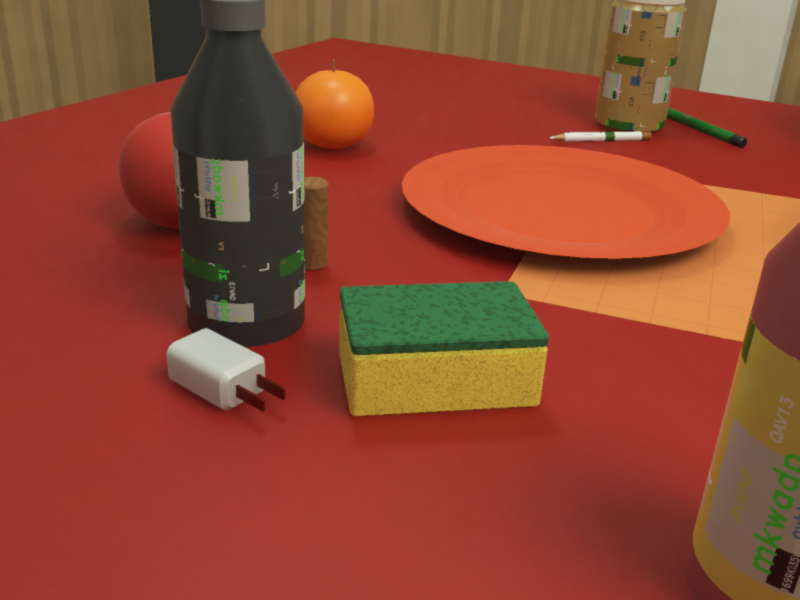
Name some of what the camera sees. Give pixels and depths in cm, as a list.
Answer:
- plug (220, 370): 38.9 cm
- bottle (240, 182): 40.9 cm

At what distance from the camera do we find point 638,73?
822mm

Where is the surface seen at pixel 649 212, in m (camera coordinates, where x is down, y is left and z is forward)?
(-0.066, -0.189, 0.645)

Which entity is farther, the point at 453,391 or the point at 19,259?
the point at 19,259

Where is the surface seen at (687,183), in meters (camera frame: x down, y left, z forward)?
(-0.093, -0.229, 0.677)

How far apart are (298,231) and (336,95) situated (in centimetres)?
31.5

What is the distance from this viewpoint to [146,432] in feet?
1.248

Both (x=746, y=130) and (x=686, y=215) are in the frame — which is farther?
(x=746, y=130)

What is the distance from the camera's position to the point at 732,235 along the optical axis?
621 mm

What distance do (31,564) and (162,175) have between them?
0.962ft

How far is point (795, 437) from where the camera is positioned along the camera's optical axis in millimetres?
253

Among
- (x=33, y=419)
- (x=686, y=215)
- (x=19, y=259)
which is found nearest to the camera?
(x=33, y=419)

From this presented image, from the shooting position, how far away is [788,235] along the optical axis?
0.851ft

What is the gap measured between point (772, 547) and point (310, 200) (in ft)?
1.086

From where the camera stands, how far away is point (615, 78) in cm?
83.6

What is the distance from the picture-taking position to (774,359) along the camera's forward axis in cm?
25.3

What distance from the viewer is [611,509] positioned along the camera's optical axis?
34.7 centimetres
